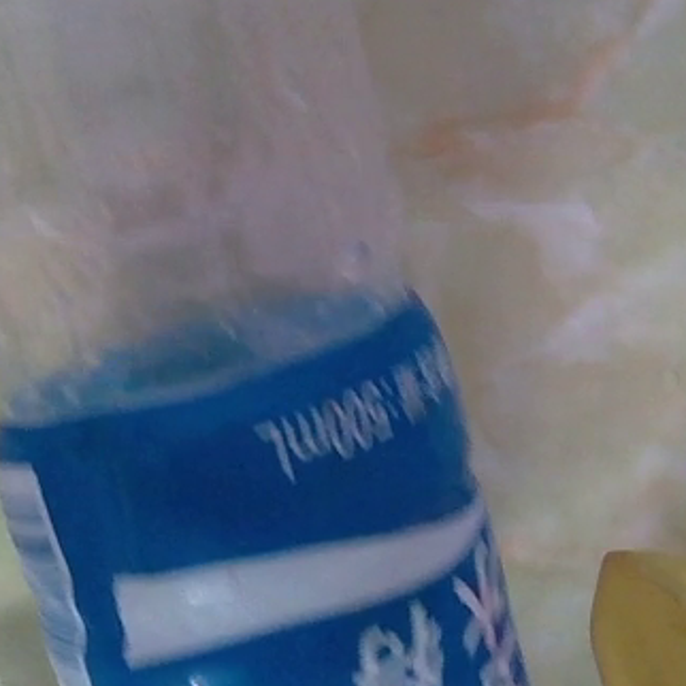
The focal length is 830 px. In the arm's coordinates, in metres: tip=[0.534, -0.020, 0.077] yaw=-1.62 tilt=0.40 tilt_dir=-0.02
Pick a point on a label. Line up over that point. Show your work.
Label: at (258, 508)
Spot straight below the gripper: (258, 601)
Gap right in the picture ≈ -0.001 m
Gap up in the picture ≈ 0.012 m
Picture right, in the arm's axes = (cos(yaw), sin(yaw)) = (cos(-1.62), sin(-1.62)) = (-0.049, -0.999)
Picture up, in the arm's axes = (-sin(yaw), cos(yaw)) = (0.999, -0.049)
Move = gap right * picture right + gap up * picture up = -0.001 * (-0.049, -0.999) + 0.012 * (0.999, -0.049) = (0.012, 0.000) m
New position = tip + move = (0.534, -0.020) + (0.012, 0.000) = (0.546, -0.020) m
Length of the move = sqrt(0.012^2 + 0.000^2) = 0.012 m
Lined up before the move (within 0.02 m)? 0.012 < 0.02, so yes
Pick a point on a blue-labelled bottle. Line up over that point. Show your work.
Blue-labelled bottle: at (162, 171)
Spot straight below the gripper: (258, 601)
Gap right in the picture ≈ -0.017 m
Gap up in the picture ≈ 0.053 m
Picture right, in the arm's axes = (cos(yaw), sin(yaw)) = (cos(-1.62), sin(-1.62)) = (-0.049, -0.999)
Picture up, in the arm's axes = (-sin(yaw), cos(yaw)) = (0.999, -0.049)
Move = gap right * picture right + gap up * picture up = -0.017 * (-0.049, -0.999) + 0.053 * (0.999, -0.049) = (0.054, 0.014) m
New position = tip + move = (0.534, -0.020) + (0.054, 0.014) = (0.588, -0.006) m
Length of the move = sqrt(0.054^2 + 0.014^2) = 0.056 m
Lined up before the move (within 0.02 m)? 0.056 >= 0.02, so no
